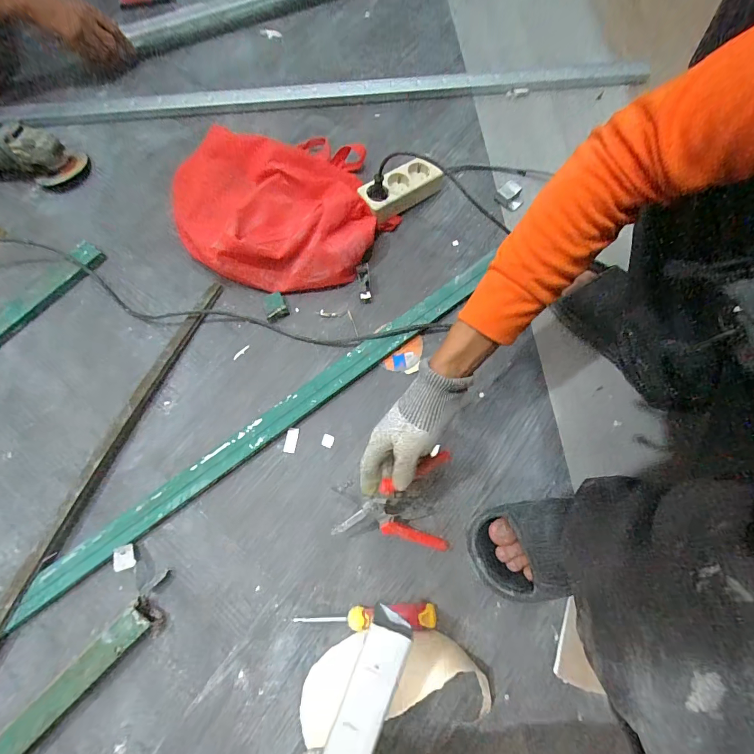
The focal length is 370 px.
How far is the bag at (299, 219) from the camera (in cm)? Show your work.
Edges: (173, 219), (400, 219)
True size across the line of sight ≈ 37.6 cm
Size in the image = 400 − 173 = 227 px
Depth = focal length × true size / size in the image = 370 × 37.6 / 227 = 61.3 cm
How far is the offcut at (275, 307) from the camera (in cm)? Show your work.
Edges: (272, 293), (279, 319)
True size across the line of sight ≈ 4.5 cm
Size in the image = √((279 − 272)² + (319 − 293)²) = 27 px
Depth = focal length × true size / size in the image = 370 × 4.5 / 27 = 61.7 cm
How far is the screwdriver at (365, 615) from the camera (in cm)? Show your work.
Edges: (292, 620), (437, 615)
True size across the line of sight ≈ 18.5 cm
Size in the image = √((437 − 292)² + (620 − 615)²) = 145 px
Depth = focal length × true size / size in the image = 370 × 18.5 / 145 = 47.2 cm
